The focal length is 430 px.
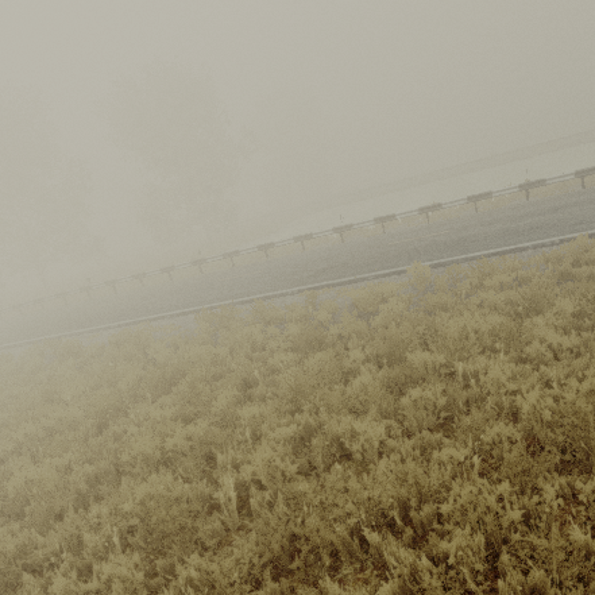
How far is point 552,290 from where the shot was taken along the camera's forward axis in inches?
331

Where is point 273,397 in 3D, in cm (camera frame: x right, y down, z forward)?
(-42, 173, 747)

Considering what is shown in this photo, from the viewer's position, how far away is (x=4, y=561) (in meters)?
4.67

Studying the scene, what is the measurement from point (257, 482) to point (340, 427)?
1.26m

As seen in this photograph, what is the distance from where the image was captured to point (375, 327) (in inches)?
348

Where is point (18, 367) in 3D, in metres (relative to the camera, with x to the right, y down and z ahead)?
(-8.90, 2.24, 13.86)

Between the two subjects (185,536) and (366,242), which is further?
(366,242)

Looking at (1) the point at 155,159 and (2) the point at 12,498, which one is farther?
(1) the point at 155,159

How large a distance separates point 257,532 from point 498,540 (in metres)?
2.44

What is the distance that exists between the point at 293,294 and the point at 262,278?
3.19 meters

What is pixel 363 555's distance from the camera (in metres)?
4.01

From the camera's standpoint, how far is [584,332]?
6.41 meters

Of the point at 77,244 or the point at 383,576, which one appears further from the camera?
the point at 77,244

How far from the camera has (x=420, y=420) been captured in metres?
5.61

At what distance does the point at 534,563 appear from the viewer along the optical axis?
10.6 feet

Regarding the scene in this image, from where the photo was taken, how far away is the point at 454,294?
966 centimetres

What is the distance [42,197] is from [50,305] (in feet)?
44.8

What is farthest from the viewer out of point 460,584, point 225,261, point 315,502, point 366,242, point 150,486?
point 225,261

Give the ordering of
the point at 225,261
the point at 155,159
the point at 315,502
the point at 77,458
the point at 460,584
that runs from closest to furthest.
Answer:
the point at 460,584
the point at 315,502
the point at 77,458
the point at 225,261
the point at 155,159

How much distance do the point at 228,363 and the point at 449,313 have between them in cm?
459
